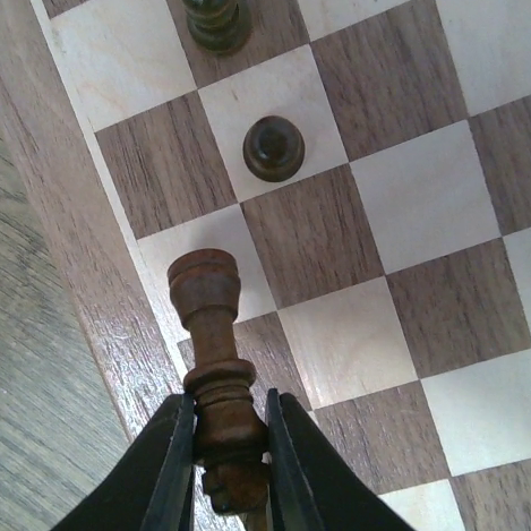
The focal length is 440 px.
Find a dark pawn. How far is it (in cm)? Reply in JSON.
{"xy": [273, 148], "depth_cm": 8.7}
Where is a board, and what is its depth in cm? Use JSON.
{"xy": [413, 287], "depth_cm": 11.5}
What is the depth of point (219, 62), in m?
0.111
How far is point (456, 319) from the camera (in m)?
0.115
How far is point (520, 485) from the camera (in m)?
0.120
